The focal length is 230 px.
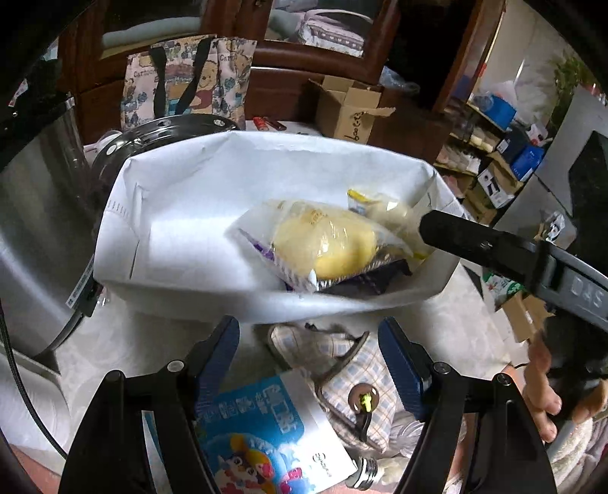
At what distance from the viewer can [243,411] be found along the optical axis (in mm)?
107

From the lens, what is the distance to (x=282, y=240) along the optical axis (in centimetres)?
17.6

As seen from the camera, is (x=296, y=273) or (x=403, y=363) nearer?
(x=403, y=363)

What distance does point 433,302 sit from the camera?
258mm

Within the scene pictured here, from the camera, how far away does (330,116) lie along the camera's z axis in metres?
0.45

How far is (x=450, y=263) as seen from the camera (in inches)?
7.27

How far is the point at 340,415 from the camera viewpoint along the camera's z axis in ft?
0.43

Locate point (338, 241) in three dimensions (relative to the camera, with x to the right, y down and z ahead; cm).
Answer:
(2.5, -1.5, 18.6)

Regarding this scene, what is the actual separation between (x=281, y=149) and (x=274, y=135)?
0.59 inches

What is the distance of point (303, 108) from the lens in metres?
0.51

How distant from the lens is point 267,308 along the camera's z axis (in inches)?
5.31

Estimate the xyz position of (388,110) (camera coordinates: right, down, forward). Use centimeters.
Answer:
(16.3, -30.0, 38.3)

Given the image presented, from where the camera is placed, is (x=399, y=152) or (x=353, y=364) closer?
(x=353, y=364)

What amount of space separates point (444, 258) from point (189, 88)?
1.500ft

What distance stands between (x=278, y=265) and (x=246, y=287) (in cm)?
5.4

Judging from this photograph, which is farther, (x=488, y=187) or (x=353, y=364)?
(x=488, y=187)

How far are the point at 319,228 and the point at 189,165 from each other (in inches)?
4.98

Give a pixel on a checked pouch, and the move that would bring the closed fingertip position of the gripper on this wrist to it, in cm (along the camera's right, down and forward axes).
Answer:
(357, 376), offset (3.5, 4.7, 1.5)
